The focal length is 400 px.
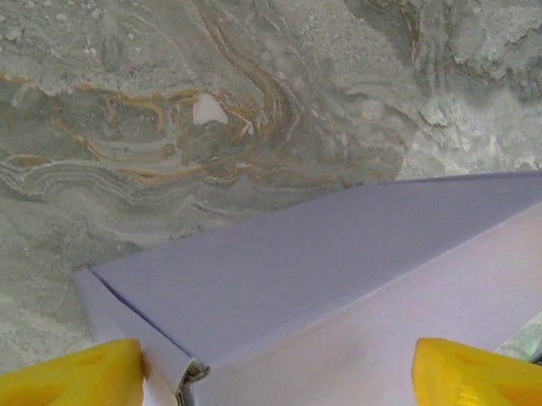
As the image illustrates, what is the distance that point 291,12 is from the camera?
26.0 cm

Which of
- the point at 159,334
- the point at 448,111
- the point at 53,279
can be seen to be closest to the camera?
the point at 159,334

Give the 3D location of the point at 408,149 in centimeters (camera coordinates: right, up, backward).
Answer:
(11.1, 4.4, -32.6)

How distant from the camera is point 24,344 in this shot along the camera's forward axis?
0.599 feet

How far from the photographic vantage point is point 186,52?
0.22 metres

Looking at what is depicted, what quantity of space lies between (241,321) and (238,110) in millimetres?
166

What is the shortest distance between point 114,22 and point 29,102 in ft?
0.19

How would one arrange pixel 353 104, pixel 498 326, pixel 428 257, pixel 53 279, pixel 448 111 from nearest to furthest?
pixel 428 257, pixel 498 326, pixel 53 279, pixel 353 104, pixel 448 111

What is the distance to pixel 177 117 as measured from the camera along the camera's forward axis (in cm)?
22.0

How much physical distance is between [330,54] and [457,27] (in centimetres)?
15.9

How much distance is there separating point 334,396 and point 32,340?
0.15 m

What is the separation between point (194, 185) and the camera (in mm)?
226

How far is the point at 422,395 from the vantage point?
0.09 metres

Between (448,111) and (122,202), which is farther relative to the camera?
(448,111)

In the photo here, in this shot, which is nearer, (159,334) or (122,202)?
(159,334)

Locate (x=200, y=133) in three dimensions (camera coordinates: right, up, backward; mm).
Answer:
(-40, 39, -228)

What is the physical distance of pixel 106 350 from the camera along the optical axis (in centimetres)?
8.3

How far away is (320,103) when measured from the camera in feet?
0.90

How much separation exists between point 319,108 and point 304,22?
57 mm

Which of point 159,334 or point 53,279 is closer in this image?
point 159,334

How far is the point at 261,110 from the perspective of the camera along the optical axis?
0.818ft

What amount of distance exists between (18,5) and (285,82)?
14.6 cm

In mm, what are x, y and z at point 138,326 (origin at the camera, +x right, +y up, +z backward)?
(-35, -33, -106)
